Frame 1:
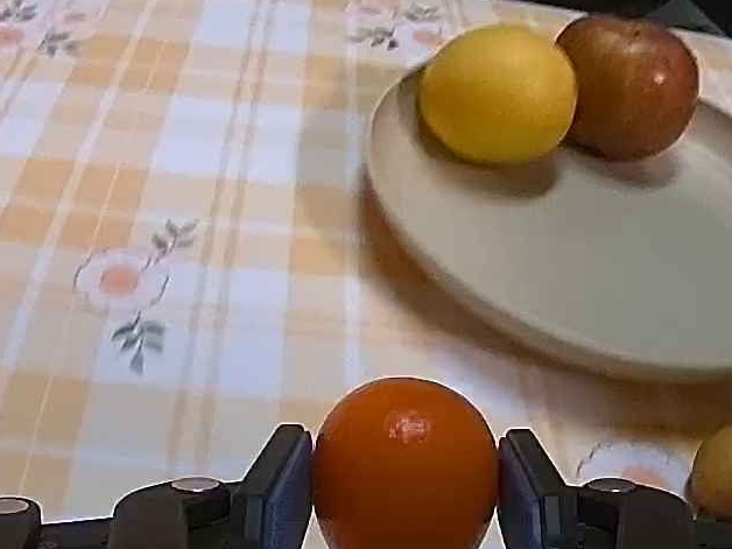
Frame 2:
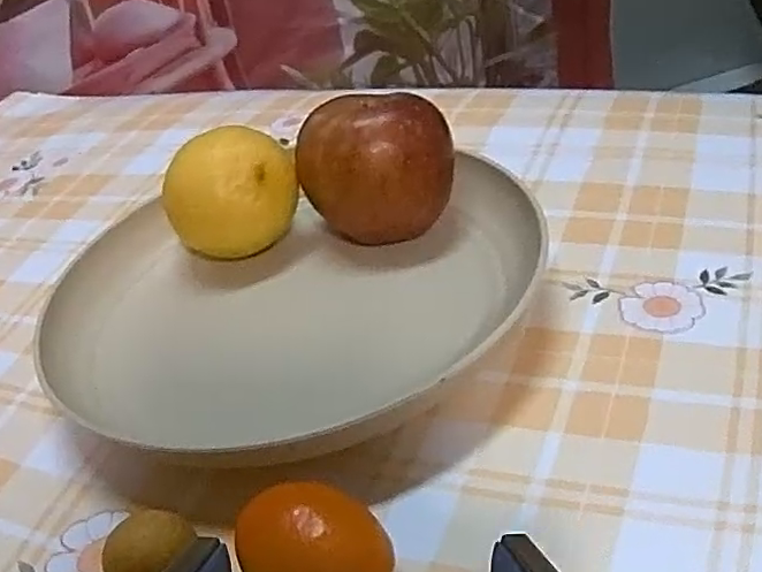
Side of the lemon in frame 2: left.
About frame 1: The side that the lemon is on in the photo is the right.
